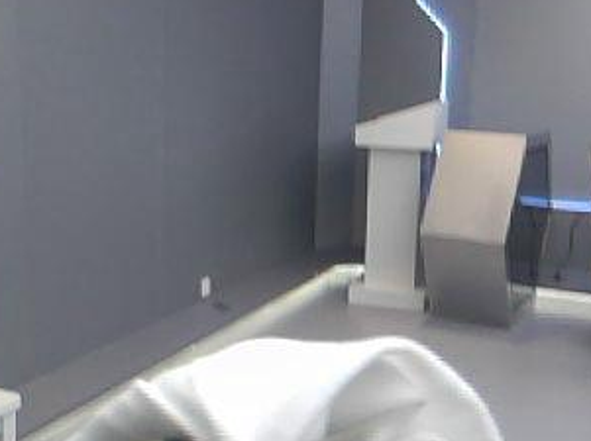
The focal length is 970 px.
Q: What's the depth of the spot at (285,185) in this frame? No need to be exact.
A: 578 centimetres
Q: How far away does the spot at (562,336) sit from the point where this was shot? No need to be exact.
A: 508 centimetres
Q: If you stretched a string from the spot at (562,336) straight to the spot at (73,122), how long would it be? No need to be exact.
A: 277 centimetres
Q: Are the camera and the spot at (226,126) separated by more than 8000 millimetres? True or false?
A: false
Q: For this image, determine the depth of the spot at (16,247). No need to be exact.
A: 348 centimetres
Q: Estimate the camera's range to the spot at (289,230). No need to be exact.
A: 591 centimetres
